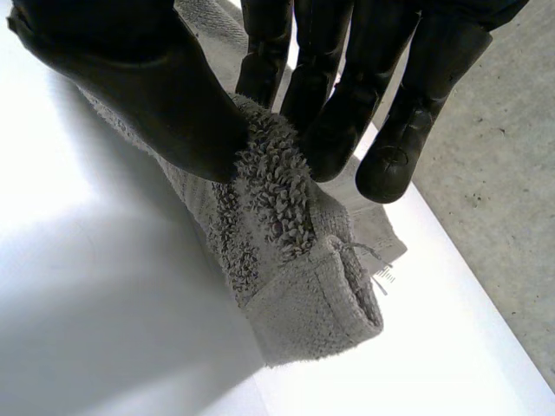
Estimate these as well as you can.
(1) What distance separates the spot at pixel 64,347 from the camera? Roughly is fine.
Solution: 132 mm
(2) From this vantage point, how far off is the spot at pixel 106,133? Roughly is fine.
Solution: 203 mm
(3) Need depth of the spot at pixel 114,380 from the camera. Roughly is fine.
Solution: 137 mm
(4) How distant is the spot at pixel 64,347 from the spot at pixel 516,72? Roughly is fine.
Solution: 690 mm
